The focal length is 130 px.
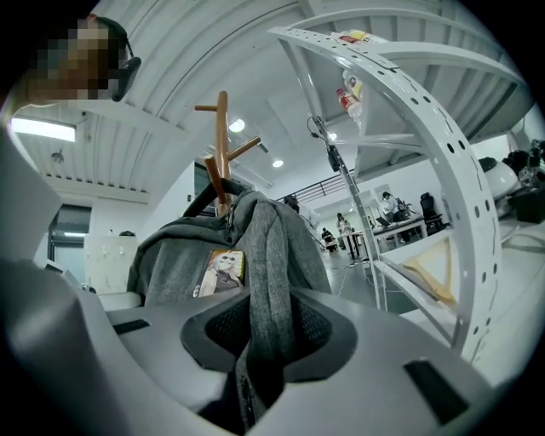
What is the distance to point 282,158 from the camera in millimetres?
4659

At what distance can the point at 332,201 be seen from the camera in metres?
4.738

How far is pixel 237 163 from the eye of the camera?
166.80 inches

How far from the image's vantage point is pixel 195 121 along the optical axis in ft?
3.608

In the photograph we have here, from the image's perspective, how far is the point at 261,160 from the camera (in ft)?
14.820

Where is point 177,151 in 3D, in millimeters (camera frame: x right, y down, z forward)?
(-1260, -892, 1317)

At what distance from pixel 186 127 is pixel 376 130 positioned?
1770mm

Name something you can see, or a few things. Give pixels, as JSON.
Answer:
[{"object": "picture card", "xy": [222, 273]}]

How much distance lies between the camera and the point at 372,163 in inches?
17.69

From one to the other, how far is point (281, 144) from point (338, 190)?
9.098ft

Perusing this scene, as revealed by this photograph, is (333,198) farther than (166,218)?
Yes

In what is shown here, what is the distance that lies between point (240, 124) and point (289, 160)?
2.398 metres

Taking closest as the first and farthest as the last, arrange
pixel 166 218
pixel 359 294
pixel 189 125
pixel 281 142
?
pixel 189 125 < pixel 359 294 < pixel 166 218 < pixel 281 142

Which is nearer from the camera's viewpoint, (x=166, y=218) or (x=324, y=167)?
(x=166, y=218)

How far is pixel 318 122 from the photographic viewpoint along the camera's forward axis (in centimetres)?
65.2

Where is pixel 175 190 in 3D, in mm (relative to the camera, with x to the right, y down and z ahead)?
(-2347, -703, 2577)

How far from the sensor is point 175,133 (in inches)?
44.84

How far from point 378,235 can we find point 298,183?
4.166m
